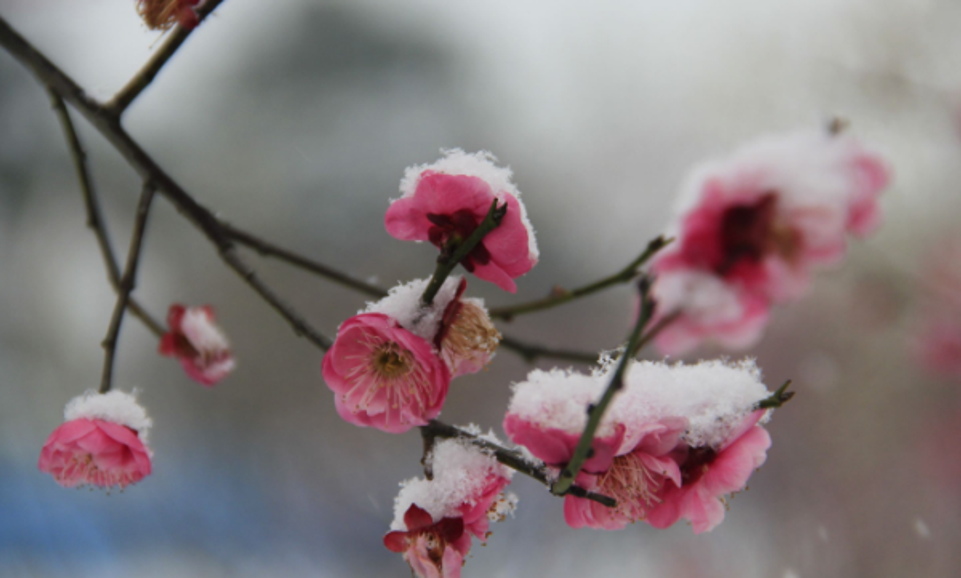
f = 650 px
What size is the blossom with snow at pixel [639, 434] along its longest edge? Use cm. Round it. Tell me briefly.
I make the blossom with snow at pixel [639, 434] about 4 cm.
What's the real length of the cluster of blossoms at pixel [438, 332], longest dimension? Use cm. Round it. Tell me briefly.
I make the cluster of blossoms at pixel [438, 332] about 5 cm.
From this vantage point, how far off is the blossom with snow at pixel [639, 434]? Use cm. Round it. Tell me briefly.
The blossom with snow at pixel [639, 434] sits about 10 cm away.
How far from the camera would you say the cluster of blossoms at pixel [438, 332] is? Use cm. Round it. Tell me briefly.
It's about 11 cm away.
